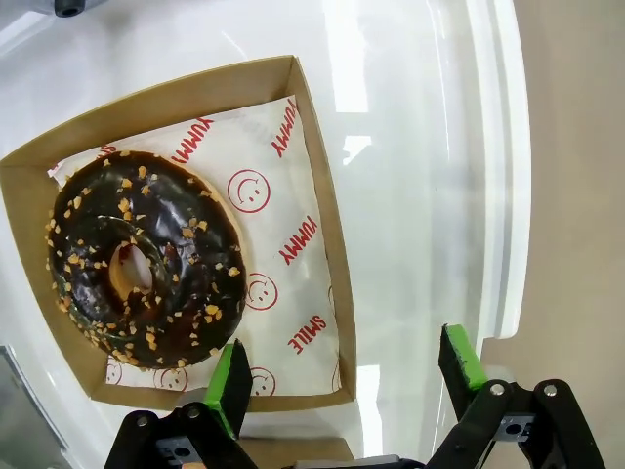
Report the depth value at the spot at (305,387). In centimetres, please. 15.2 centimetres
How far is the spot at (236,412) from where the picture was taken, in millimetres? 112 millimetres
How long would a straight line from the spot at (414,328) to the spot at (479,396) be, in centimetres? 6.6 centimetres
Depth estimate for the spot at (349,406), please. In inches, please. 6.7 inches
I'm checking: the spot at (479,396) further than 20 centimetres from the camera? no
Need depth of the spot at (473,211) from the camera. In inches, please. 4.9 inches
